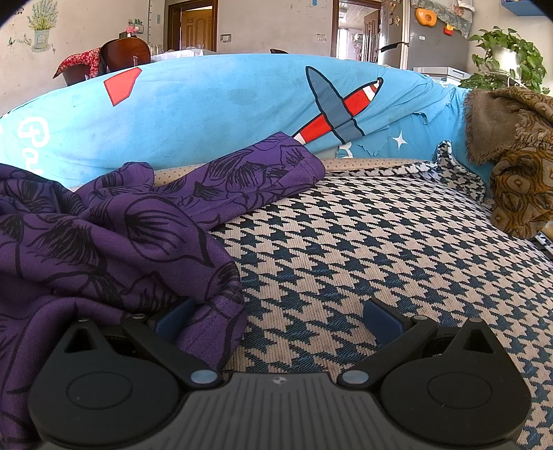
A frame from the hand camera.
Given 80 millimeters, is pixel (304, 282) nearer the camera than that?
no

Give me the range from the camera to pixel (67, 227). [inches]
4 inches

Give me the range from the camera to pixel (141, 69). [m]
0.27 meters

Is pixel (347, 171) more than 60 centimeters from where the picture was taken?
no

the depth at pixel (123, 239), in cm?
12 centimeters

